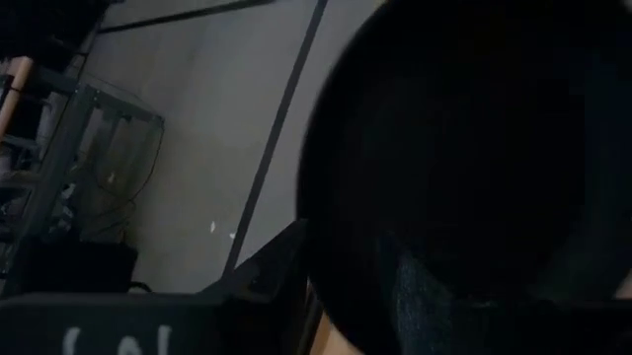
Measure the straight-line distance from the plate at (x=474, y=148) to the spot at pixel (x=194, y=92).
About 247.3 cm apart.
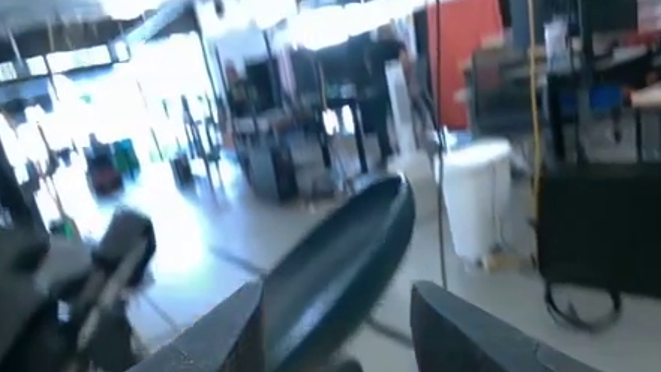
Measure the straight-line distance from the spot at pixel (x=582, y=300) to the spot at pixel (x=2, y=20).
About 539.3 cm apart.
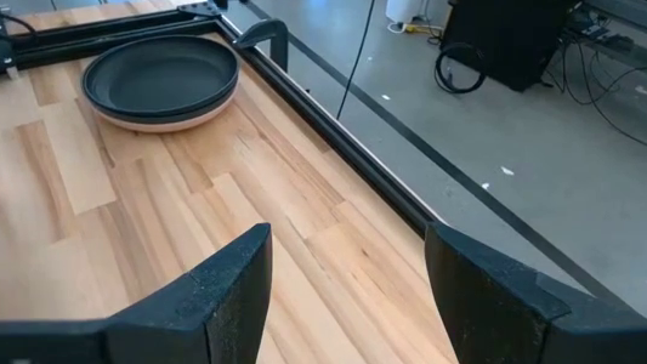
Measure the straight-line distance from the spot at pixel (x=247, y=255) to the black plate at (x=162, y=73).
About 54.4 cm apart.
